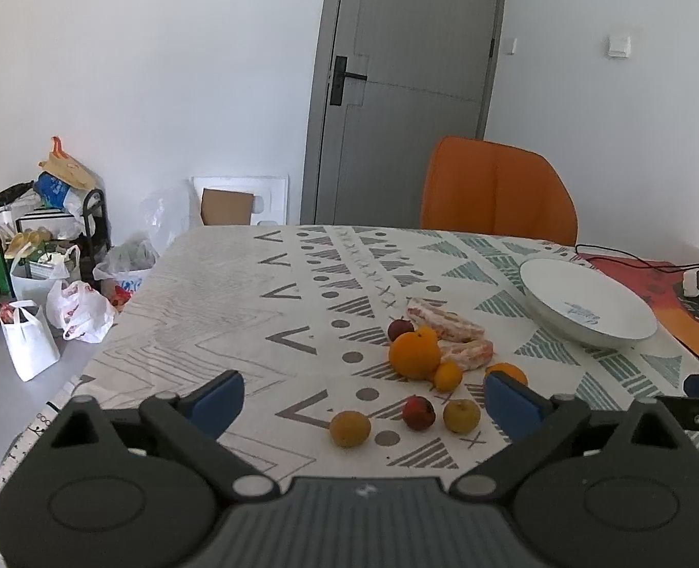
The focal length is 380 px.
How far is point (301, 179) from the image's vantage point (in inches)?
68.59

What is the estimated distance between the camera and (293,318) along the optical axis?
0.37 metres

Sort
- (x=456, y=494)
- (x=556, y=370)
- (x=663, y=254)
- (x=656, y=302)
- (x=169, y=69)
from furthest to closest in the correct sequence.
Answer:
1. (x=169, y=69)
2. (x=663, y=254)
3. (x=656, y=302)
4. (x=556, y=370)
5. (x=456, y=494)

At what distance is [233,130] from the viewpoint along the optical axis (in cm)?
157.3

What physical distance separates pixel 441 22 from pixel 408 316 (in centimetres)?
172.0

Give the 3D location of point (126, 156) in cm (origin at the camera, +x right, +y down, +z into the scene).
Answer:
(-105.2, -59.6, 149.8)

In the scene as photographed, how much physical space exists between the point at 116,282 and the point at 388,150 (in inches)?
55.12

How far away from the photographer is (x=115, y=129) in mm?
1426

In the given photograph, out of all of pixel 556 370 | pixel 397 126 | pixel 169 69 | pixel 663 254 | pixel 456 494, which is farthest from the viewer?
pixel 397 126

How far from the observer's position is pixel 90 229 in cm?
143.9

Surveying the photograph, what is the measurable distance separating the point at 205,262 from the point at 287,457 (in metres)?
0.31

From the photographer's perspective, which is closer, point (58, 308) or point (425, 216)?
point (425, 216)

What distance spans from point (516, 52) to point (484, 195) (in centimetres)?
109.1

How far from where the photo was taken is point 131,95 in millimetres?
1376

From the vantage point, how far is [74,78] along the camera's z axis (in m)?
1.25

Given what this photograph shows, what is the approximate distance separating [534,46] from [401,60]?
24.57 inches

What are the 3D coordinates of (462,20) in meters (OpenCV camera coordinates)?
(0.537, -1.292, 1.485)

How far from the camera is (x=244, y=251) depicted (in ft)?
1.64

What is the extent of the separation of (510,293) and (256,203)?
1.47 metres

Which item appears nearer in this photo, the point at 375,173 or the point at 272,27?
the point at 272,27

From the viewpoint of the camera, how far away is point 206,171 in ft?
5.35

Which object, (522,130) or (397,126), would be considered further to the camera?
(397,126)

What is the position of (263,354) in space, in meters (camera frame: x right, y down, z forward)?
(-0.074, 0.060, 0.319)
